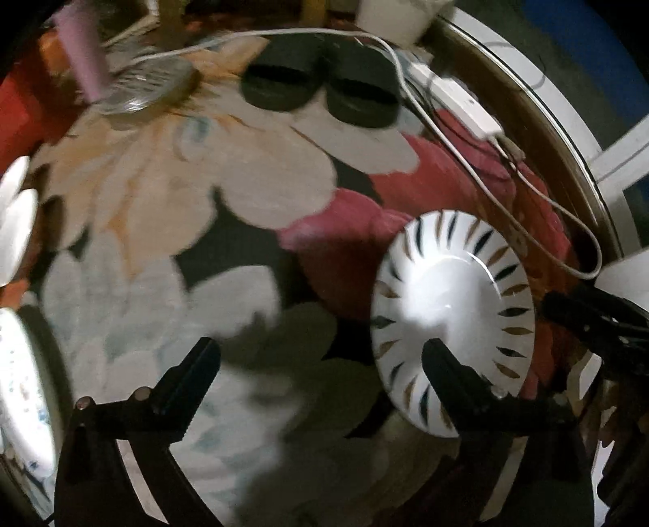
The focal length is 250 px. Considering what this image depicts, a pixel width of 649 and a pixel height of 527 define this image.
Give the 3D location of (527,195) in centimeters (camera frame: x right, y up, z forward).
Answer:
(34.4, 12.5, 29.8)

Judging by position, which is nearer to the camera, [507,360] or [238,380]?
[238,380]

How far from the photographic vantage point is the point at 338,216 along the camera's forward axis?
211mm

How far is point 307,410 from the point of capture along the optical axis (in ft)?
0.535

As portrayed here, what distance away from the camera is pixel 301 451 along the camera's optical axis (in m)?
0.152

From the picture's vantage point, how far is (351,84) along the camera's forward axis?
0.230 m

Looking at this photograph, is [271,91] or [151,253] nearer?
[151,253]

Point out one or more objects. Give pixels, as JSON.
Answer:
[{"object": "glass dish", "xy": [142, 89]}, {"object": "pink cylinder", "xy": [81, 56]}]

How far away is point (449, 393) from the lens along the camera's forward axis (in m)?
0.077

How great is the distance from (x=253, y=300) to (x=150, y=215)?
0.124m

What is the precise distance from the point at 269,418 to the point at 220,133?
0.266 meters

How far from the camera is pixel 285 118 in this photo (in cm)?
23.5

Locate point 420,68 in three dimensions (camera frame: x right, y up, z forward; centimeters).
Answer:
(16.8, 34.7, 29.9)

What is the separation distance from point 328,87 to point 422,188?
0.162 m

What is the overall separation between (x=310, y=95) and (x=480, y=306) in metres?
0.296

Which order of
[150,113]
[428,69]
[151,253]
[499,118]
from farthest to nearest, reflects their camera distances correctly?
1. [499,118]
2. [428,69]
3. [150,113]
4. [151,253]

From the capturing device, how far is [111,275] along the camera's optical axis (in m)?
0.158

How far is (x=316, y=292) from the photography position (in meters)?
0.189
